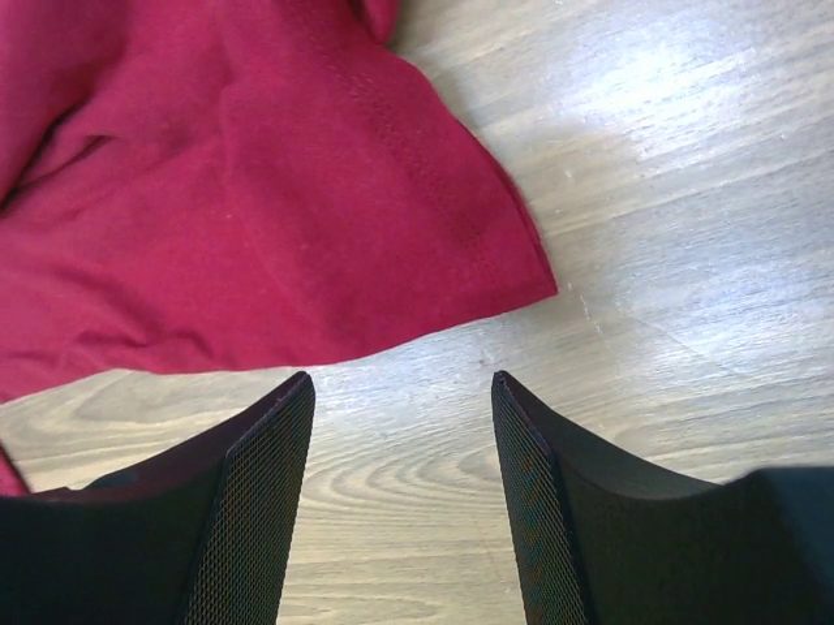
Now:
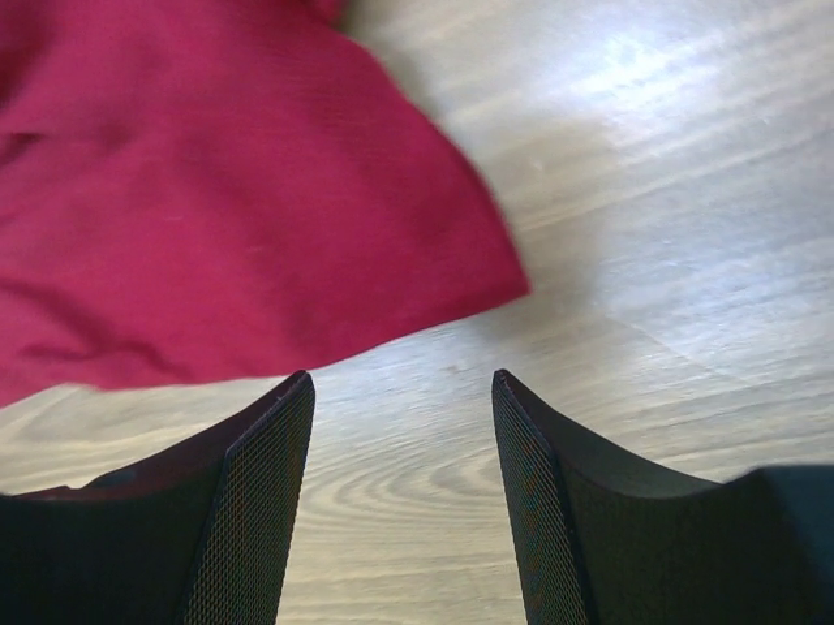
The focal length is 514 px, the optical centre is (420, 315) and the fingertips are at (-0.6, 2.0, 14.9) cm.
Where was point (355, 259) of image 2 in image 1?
[396, 259]
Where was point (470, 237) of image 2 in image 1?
[503, 240]
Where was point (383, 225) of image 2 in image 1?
[425, 228]
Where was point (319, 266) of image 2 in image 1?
[363, 264]
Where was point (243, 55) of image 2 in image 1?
[307, 71]
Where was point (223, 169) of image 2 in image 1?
[280, 173]
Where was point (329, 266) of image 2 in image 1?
[371, 264]
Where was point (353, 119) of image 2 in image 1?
[402, 130]
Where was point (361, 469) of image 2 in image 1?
[393, 454]
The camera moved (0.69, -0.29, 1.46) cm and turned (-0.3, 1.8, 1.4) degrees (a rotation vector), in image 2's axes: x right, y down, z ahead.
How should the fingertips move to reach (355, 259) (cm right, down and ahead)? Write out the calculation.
Match in image 1: (396, 259)
Lens distortion: small
Without the rotation = (396, 259) rotated by (0.3, -1.8, -1.4) degrees = (378, 257)
Disparity in x = 378 − 355 = 23 px
Pixels from centre = 378 − 420 = -42 px
Depth = (focal length × move right − pixels from centre × move ahead) ÷ disparity = (514 × 0.69 − (-42) × 1.46) ÷ 23 = (354.66 − (-61.32)) ÷ 23 = 415.98 ÷ 23 = 18.1 cm
Right of the camera = (x − centre x) × depth ÷ focal length = (355 − 420) × 18.1 ÷ 514 = -2.3 cm
Down from the camera = (y − centre y) × depth ÷ focal length = (259 − 315) × 18.1 ÷ 514 = -2.0 cm
From the fingertips = (right, down, depth) − fingertips = (-2.3, -2.0, 18.1) − (-0.6, 2.0, 14.9) = (-1.7, -4.0, 3.2) cm
Would the fingertips close on that exact spot? no
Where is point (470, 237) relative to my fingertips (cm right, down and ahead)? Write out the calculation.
Match in image 1: (503, 240)
Lens distortion: small
Without the rotation = (503, 240) rotated by (0.3, -1.8, -1.4) degrees = (485, 236)
Disparity in x = 485 − 470 = 15 px
Pixels from centre = 485 − 420 = 65 px
Depth = (focal length × move right − pixels from centre × move ahead) ÷ disparity = (514 × 0.69 − 65 × 1.46) ÷ 15 = (354.66 − 94.9) ÷ 15 = 259.76 ÷ 15 = 17.3 cm
Right of the camera = (x − centre x) × depth ÷ focal length = (470 − 420) × 17.3 ÷ 514 = 1.7 cm
Down from the camera = (y − centre y) × depth ÷ focal length = (237 − 315) × 17.3 ÷ 514 = -2.6 cm
From the fingertips = (right, down, depth) − fingertips = (1.7, -2.6, 17.3) − (-0.6, 2.0, 14.9) = (2.3, -4.6, 2.4) cm
Would the fingertips close on that exact spot? no
